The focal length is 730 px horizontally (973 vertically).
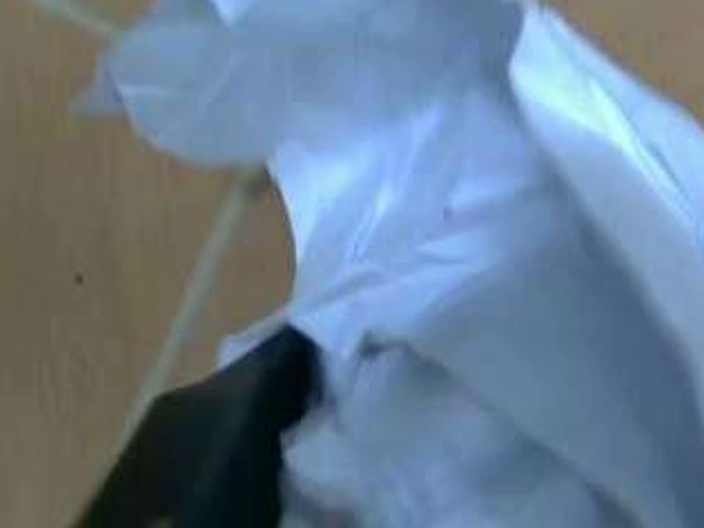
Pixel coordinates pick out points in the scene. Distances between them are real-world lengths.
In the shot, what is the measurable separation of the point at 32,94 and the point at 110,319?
5.6 centimetres

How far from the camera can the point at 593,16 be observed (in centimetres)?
19.0

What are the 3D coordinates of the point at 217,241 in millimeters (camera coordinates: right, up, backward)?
(-33, 4, -188)

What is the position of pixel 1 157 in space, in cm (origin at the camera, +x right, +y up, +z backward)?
(-9.0, 2.0, -20.7)

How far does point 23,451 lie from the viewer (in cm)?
18.0

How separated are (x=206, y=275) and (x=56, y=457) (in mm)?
47

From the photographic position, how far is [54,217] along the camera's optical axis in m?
0.20

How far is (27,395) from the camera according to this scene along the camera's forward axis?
184 millimetres

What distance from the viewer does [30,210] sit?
200 millimetres

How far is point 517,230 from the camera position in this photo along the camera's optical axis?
13.0cm

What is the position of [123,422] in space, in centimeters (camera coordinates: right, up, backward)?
(-5.3, -2.8, -17.7)

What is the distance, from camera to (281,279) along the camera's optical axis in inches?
7.14

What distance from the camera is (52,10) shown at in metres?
0.22

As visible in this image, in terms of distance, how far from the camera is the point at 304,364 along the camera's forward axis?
5.18 inches
